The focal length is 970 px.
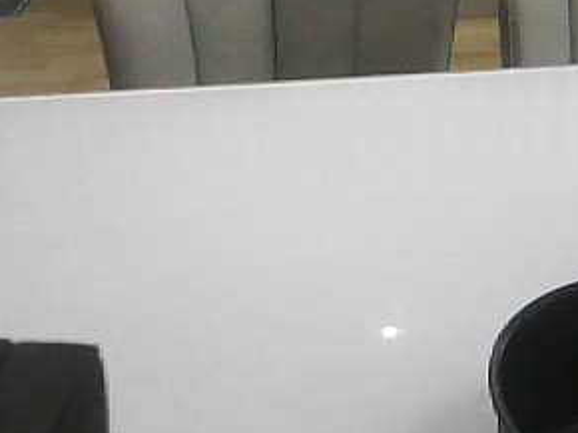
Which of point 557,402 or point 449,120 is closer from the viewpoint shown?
point 557,402

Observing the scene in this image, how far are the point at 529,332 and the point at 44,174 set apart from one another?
1.512 feet

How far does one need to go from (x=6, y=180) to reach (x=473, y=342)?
394 mm

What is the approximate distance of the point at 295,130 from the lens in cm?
83.5

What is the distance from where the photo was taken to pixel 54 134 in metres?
0.847

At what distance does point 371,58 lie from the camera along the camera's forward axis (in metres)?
1.358

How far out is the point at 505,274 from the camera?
0.625m

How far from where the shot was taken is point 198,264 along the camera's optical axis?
65.6 cm

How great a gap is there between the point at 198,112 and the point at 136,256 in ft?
0.783

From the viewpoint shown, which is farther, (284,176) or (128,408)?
(284,176)

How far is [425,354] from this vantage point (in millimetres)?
555

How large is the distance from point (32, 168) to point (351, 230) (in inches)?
10.52

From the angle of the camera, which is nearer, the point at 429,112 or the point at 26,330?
the point at 26,330

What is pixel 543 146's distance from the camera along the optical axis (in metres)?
0.786

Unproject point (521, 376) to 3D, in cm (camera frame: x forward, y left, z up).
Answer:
(44.0, -10.6, -7.3)

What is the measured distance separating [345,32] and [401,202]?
0.695m

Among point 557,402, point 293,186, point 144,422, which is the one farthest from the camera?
point 293,186

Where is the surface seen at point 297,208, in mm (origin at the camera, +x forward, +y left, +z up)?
(717, -7, 6)

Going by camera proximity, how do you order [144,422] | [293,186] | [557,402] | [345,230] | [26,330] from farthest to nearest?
1. [293,186]
2. [345,230]
3. [26,330]
4. [144,422]
5. [557,402]

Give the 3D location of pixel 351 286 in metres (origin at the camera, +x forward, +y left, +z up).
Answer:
(0.624, -0.040, -0.045)

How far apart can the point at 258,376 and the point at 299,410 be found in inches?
1.53

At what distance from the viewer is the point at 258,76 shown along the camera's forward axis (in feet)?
4.595

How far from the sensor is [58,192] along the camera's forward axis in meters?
0.754
